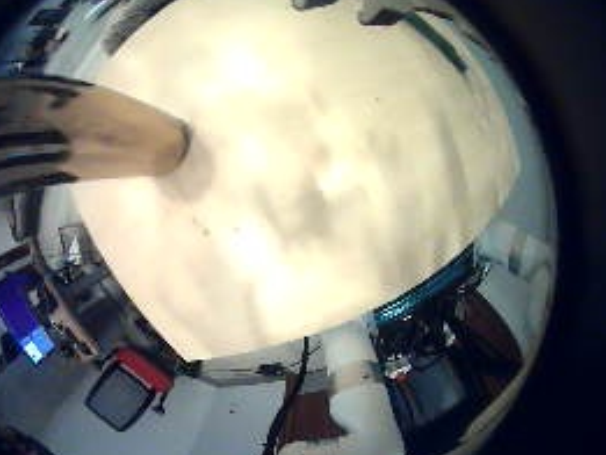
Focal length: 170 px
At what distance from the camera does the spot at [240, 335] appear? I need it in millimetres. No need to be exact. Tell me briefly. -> Close to 297 millimetres.
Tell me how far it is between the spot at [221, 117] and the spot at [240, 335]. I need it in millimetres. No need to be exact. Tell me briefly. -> Straight line: 394 millimetres.
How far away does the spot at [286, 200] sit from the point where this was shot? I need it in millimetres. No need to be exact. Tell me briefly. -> Looks like 247 millimetres.
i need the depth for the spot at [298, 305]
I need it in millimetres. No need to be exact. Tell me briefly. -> 289 millimetres or so.
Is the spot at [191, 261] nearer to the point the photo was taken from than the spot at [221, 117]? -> No
